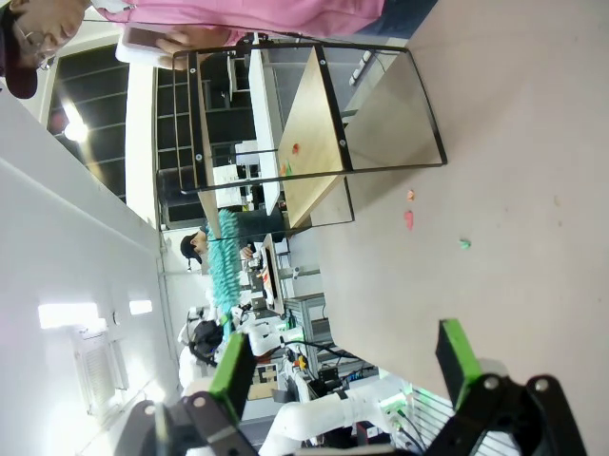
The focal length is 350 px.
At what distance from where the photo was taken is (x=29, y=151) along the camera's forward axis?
2023mm

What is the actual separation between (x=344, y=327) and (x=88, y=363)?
2.595 metres

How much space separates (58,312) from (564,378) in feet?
9.691

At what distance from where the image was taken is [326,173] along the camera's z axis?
0.419 meters

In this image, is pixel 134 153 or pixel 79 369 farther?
pixel 134 153

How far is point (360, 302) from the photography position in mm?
872

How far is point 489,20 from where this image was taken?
302mm

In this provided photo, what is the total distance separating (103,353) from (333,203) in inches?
115.45

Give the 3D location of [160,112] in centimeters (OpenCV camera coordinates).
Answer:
(-228.3, -207.8, 515.6)

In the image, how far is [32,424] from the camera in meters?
1.467

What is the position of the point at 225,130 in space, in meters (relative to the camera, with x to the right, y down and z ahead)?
(-1.282, -1.899, 5.811)

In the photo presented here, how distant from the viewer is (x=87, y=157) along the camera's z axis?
4.506 meters

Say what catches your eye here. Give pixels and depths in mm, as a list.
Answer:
- shelf (314, 124): 503 mm

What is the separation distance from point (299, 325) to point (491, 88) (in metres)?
2.626

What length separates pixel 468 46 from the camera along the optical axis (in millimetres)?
352

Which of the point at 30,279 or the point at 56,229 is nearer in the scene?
the point at 30,279

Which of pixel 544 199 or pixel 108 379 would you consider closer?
pixel 544 199

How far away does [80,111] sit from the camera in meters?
4.493
